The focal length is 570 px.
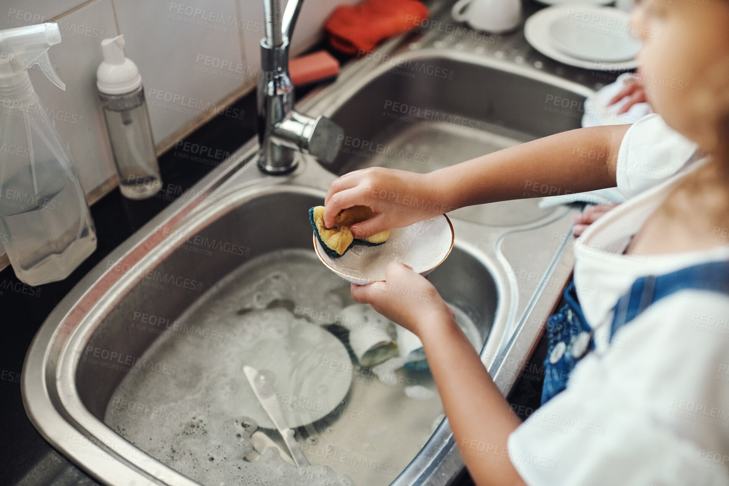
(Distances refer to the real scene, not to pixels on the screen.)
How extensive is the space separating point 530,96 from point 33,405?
105 centimetres

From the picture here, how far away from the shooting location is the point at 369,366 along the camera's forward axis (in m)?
0.87

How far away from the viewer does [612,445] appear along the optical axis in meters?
0.41

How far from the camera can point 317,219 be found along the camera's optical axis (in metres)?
0.69

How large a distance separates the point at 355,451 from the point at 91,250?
0.46 m

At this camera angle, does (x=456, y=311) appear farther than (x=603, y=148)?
Yes

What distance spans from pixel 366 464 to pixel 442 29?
0.98m

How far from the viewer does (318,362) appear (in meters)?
0.86

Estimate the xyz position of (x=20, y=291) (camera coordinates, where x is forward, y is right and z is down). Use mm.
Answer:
(752, -451, 64)

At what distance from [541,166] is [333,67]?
21.3 inches

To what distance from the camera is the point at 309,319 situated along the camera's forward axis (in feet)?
3.05

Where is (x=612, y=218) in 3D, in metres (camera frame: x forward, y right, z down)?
(0.52, 0.23, -0.02)

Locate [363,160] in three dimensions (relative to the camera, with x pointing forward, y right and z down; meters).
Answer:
(1.19, 0.00, -0.17)

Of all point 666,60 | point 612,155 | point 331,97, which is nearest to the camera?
point 666,60

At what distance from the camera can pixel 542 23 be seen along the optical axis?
1304 mm

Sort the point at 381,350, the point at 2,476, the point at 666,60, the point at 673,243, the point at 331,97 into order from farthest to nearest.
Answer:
the point at 331,97, the point at 381,350, the point at 2,476, the point at 673,243, the point at 666,60

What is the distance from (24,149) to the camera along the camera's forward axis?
0.70 m

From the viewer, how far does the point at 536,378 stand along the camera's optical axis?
0.72 meters

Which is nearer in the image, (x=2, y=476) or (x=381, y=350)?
(x=2, y=476)

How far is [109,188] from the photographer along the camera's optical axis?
35.6 inches

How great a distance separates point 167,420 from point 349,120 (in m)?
0.66

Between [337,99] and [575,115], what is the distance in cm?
49
